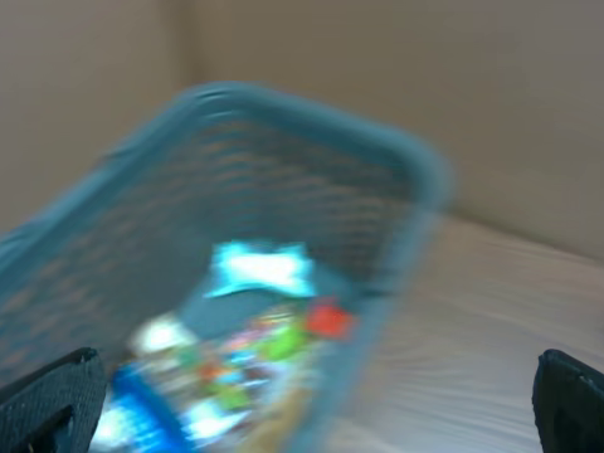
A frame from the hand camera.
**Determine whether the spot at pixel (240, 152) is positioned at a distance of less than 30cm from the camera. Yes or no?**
No.

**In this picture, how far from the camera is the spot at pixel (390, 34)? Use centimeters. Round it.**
Around 54cm.

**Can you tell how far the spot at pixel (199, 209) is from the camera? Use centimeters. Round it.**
Around 51cm.

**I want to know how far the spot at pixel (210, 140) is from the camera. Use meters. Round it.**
Around 0.47m.

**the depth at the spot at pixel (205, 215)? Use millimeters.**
Around 527mm.

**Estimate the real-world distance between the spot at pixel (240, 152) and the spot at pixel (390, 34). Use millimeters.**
Around 257mm.

